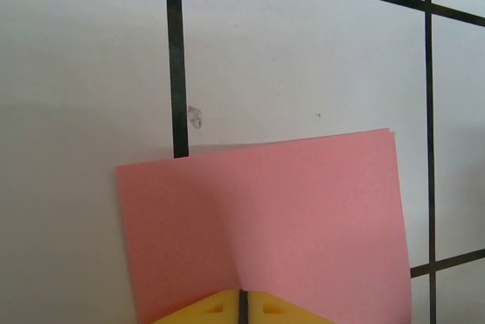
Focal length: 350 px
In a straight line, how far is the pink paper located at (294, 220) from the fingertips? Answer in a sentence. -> The distance separating the pink paper located at (294, 220) from the fingertips is 2.9cm.
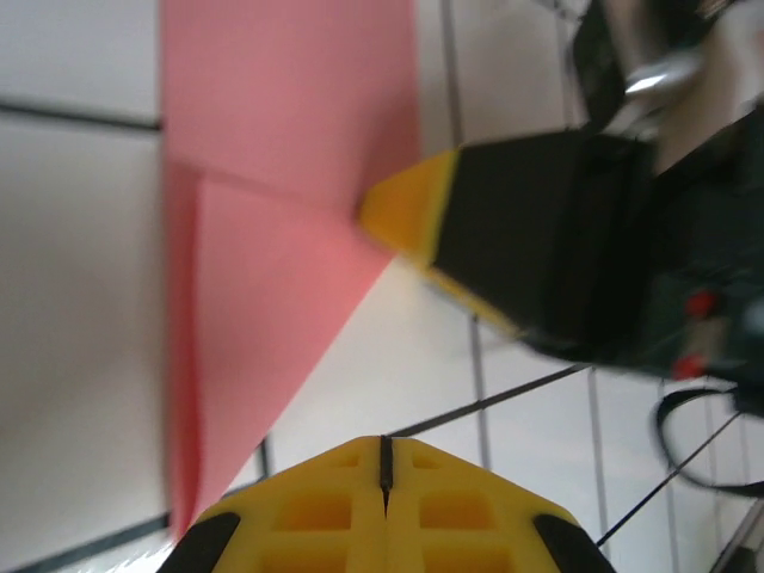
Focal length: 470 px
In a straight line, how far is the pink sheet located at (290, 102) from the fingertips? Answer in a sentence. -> The distance separating the pink sheet located at (290, 102) from the fingertips is 11.1cm.
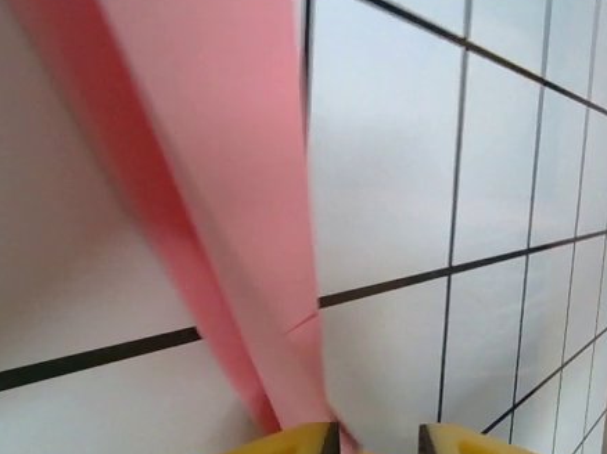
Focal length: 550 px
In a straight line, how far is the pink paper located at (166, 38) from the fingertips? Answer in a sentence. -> The distance separating the pink paper located at (166, 38) from the fingertips is 9.9cm.
